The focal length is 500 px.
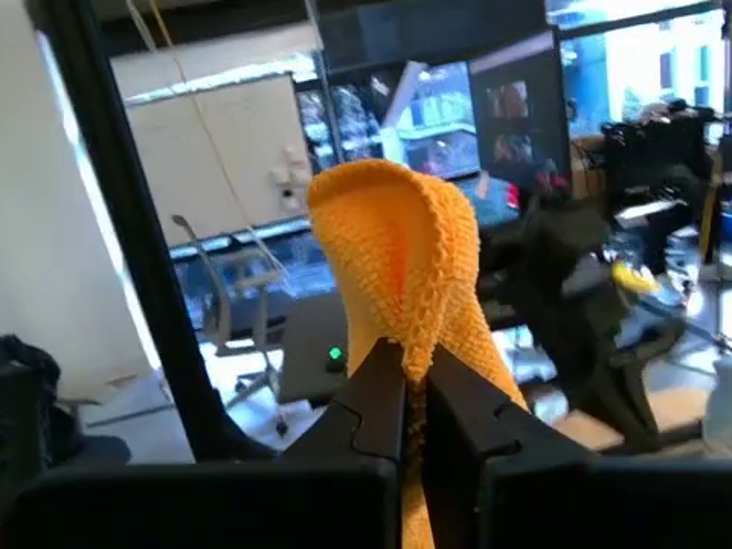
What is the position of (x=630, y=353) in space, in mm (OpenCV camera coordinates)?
(235, 70, 437)

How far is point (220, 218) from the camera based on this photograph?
11.078ft

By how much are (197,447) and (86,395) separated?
3273 mm

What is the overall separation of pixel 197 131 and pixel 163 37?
1.983 ft

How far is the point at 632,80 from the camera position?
12.654ft

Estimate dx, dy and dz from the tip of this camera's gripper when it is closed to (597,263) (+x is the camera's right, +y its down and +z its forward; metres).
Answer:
(0.194, -0.029, 0.328)

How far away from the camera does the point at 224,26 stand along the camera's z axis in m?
3.14

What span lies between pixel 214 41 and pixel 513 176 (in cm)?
262.3

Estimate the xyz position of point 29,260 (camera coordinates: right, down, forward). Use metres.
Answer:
(-2.067, -0.088, 3.024)

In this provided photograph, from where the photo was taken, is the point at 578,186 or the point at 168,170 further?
the point at 168,170

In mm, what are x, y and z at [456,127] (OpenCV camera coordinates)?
(609, -988, 3336)

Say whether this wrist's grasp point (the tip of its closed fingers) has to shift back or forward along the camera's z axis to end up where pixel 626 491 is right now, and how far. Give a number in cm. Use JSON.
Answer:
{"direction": "back", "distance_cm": 7.5}

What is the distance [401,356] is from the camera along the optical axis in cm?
9.4

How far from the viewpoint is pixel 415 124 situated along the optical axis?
332.2 centimetres

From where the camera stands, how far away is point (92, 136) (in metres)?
0.47

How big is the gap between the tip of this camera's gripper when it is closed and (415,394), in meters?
0.02

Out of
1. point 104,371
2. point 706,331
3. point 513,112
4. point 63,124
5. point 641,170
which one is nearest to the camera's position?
point 513,112

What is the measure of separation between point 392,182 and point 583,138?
2.53 meters

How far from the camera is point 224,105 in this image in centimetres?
317.6

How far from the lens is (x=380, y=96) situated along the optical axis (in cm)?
332.4

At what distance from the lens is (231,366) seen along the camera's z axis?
127.79 inches

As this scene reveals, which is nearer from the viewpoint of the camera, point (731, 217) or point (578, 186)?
point (578, 186)

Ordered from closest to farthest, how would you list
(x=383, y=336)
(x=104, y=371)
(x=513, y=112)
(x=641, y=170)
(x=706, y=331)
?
(x=383, y=336) < (x=513, y=112) < (x=641, y=170) < (x=706, y=331) < (x=104, y=371)

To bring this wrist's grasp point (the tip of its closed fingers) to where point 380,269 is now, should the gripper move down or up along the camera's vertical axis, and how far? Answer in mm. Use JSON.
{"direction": "up", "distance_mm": 20}

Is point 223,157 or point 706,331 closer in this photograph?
point 706,331

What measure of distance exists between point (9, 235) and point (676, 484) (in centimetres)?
363.5

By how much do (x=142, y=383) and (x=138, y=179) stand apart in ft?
11.12
